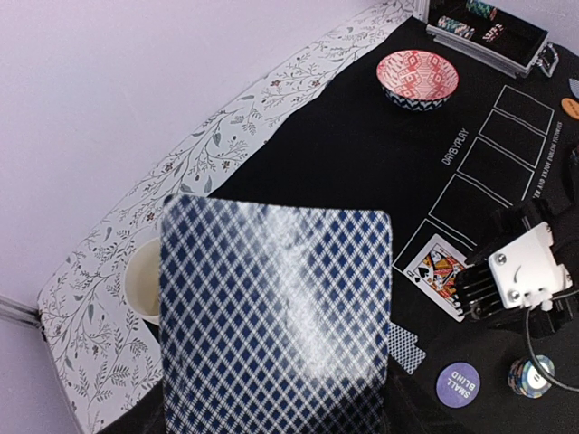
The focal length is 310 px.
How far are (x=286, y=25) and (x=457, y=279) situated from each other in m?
0.517

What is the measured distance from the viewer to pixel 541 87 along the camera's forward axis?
37.6 cm

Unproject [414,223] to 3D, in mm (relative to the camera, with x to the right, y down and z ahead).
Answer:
(147, 12, 335)

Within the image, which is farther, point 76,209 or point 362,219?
point 76,209

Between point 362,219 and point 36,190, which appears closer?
point 362,219

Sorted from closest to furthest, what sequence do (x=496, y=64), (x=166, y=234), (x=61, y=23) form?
(x=166, y=234) < (x=61, y=23) < (x=496, y=64)

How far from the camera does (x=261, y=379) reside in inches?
2.70

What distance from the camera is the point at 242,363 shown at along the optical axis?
0.225 feet

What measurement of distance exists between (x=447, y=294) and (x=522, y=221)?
12.5 cm

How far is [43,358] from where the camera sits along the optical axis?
0.396 metres

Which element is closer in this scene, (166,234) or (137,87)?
(166,234)

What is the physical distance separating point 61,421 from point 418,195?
62.6cm

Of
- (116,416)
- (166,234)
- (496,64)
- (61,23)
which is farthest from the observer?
(496,64)

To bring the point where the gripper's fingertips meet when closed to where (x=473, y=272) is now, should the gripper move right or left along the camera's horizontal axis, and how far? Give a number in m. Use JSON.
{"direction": "right", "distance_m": 0.114}

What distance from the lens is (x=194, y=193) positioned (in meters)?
0.442

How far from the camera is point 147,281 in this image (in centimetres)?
32.4

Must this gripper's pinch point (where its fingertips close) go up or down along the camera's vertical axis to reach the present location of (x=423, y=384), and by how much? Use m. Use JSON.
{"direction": "down", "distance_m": 0.117}

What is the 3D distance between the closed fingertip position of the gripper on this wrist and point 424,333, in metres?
0.242

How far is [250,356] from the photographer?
0.069m

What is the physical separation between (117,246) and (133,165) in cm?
13.5

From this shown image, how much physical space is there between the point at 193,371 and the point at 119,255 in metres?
0.431

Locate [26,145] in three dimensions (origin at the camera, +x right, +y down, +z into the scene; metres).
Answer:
(-0.361, -0.094, 0.315)

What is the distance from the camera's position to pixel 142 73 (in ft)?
1.267

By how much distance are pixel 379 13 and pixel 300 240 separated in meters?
0.700

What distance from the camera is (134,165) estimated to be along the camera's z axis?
0.467 metres

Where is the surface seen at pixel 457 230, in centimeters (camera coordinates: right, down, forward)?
(19.5, 2.0, 31.7)

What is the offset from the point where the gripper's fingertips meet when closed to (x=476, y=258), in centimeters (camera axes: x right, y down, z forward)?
(17.7, -1.0, 15.6)
